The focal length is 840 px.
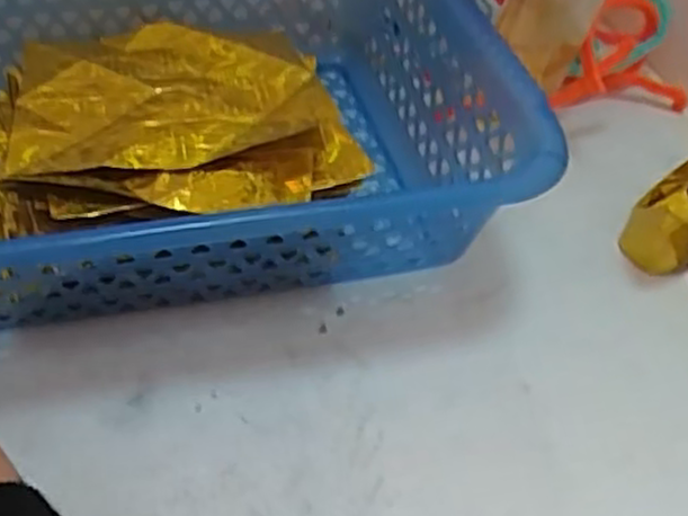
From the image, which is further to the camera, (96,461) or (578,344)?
(578,344)

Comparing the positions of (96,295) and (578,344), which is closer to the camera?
(96,295)

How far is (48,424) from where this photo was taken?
351mm

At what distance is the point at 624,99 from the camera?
0.542 meters

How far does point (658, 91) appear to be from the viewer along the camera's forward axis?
21.35 inches

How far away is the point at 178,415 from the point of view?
0.364 metres

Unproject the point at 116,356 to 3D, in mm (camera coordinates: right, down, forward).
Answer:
(-104, 46, 378)

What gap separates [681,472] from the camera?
0.377 meters

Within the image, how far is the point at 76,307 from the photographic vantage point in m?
0.363

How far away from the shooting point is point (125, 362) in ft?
1.237

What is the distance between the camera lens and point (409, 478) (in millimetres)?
357

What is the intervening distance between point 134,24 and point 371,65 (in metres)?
0.145

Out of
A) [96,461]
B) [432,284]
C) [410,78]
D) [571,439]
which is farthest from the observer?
[410,78]

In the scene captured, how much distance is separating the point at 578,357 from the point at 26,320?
0.251 meters

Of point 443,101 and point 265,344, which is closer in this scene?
point 265,344

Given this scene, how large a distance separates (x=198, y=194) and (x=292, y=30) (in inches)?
7.64

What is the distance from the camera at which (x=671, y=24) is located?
0.566m

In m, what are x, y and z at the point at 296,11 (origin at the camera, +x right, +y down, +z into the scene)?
(-0.029, -0.150, 0.512)

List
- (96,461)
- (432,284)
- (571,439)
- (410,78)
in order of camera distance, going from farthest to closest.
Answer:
(410,78) > (432,284) > (571,439) > (96,461)

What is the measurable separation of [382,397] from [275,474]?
6.2 centimetres

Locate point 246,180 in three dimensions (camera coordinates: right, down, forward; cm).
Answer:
(-4.5, -3.5, 38.0)

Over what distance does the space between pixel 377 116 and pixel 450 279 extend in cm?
12.1

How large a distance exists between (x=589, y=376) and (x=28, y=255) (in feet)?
0.828
